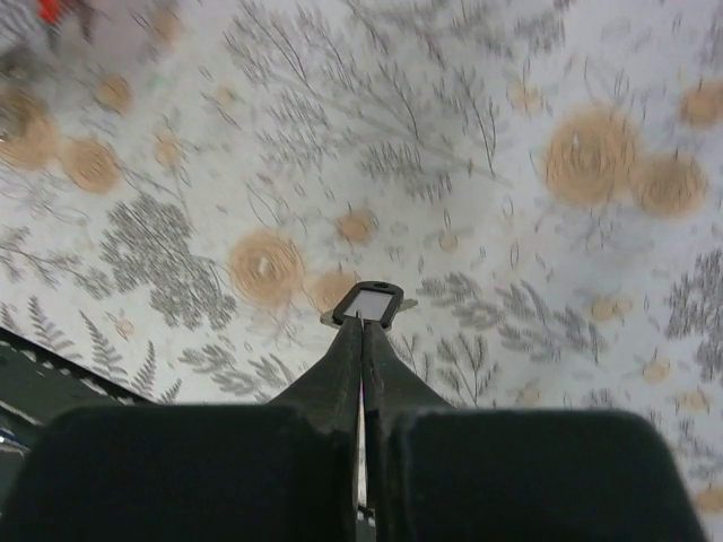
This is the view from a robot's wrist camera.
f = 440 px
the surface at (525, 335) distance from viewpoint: 23.6 cm
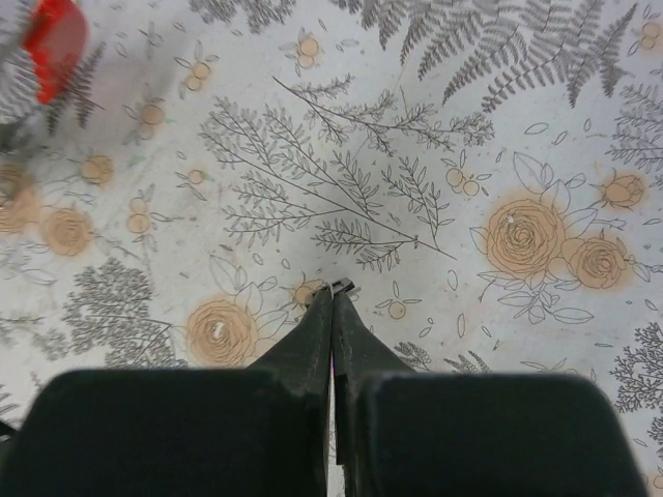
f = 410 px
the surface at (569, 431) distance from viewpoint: 3.1 cm
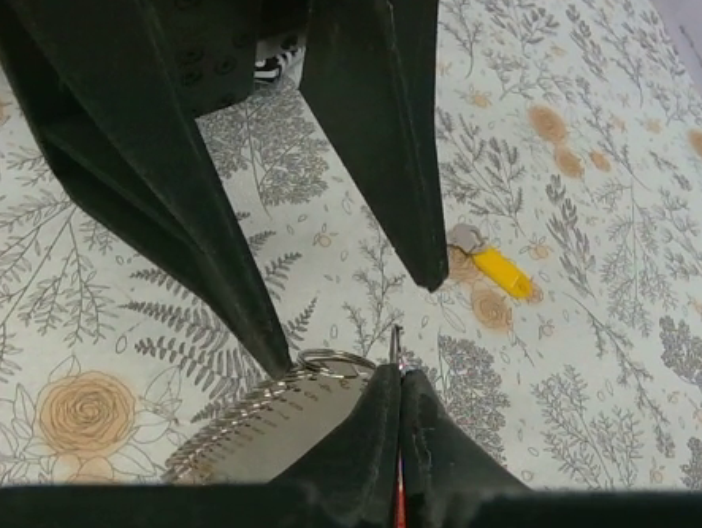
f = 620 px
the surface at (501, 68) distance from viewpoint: 52.6 cm
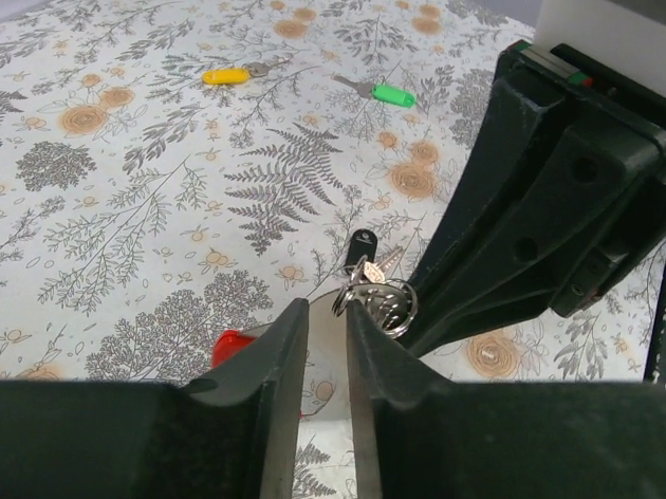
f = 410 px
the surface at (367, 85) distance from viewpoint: 45.7 cm
